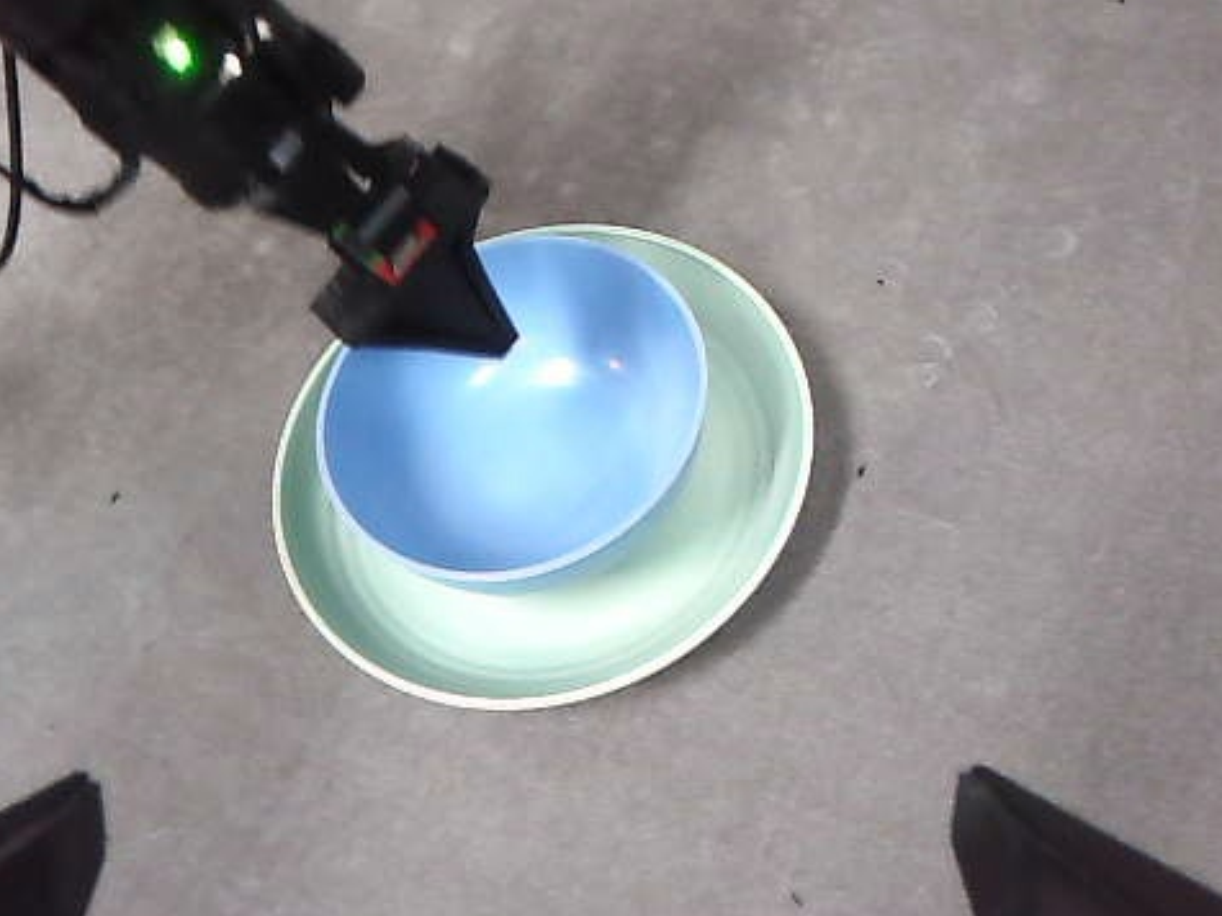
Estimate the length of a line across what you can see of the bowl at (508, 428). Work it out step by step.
Actual size ≈ 13.4 cm
Edge pixels: (363, 535), (678, 294)
Apparent size = √((678 - 363)² + (535 - 294)²) = 397 px
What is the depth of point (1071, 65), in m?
0.464
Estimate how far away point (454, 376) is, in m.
0.449
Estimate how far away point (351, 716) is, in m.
0.414
